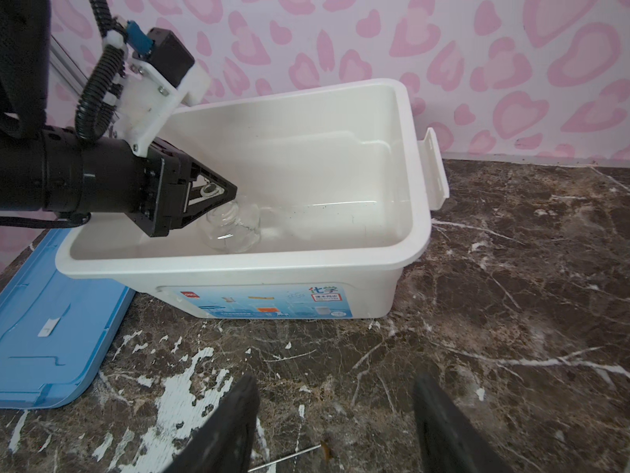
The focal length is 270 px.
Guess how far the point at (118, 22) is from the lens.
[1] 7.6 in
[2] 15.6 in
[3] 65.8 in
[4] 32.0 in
[1] 7.6 in
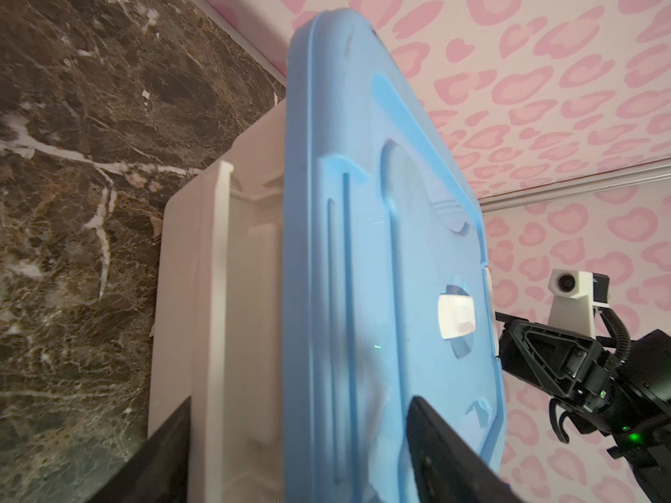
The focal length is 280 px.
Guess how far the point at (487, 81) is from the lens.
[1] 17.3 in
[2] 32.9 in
[1] 17.3 in
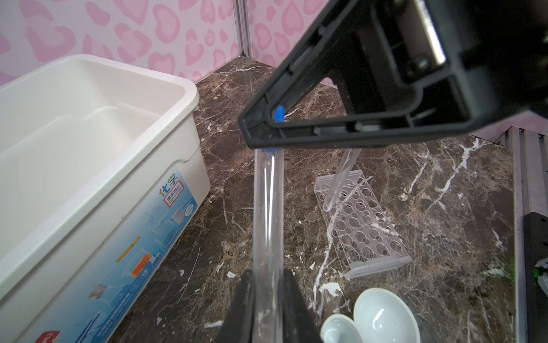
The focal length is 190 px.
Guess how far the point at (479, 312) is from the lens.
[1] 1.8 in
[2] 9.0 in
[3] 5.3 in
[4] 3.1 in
[2] 9.0 in
